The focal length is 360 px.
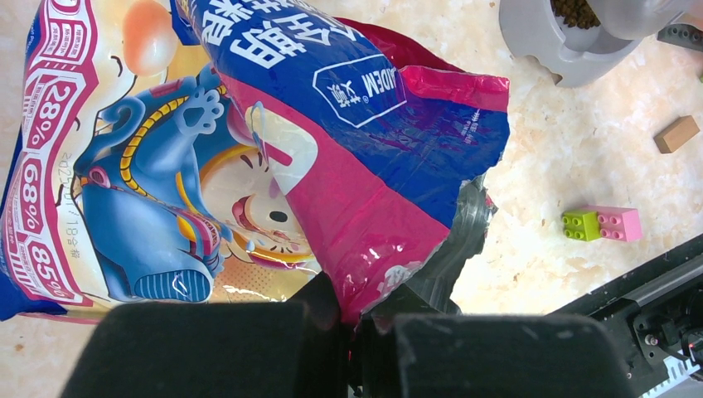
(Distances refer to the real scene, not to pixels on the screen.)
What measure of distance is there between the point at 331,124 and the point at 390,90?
0.153 feet

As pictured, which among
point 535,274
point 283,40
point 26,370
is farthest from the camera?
point 535,274

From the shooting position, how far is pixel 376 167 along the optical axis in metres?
0.10

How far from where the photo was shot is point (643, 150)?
1.470ft

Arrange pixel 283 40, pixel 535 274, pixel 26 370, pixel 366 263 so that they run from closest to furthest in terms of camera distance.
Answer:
pixel 366 263, pixel 283 40, pixel 26 370, pixel 535 274

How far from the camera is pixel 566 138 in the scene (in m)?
0.43

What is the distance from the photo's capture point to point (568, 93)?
1.397 ft

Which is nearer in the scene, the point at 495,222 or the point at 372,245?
the point at 372,245

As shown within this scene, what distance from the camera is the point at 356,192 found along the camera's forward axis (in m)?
0.09

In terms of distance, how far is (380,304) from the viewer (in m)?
0.08

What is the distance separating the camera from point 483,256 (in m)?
0.41

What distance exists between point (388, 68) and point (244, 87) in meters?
0.07

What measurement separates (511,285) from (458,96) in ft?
1.08

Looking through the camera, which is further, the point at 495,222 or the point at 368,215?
the point at 495,222

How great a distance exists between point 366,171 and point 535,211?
39.0 cm

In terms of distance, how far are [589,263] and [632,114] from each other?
0.19 m

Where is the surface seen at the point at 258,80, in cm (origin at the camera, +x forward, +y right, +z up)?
(10.7, -3.0, 3.5)

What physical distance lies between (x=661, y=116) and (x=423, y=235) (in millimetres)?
534

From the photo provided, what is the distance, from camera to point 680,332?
0.45m

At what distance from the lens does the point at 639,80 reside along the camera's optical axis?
17.44 inches

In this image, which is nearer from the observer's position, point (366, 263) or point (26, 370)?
point (366, 263)

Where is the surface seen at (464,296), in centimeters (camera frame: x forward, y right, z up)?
(41.2, 12.4, -11.2)

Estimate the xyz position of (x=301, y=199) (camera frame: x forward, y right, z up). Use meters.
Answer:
(0.096, -0.015, 0.000)
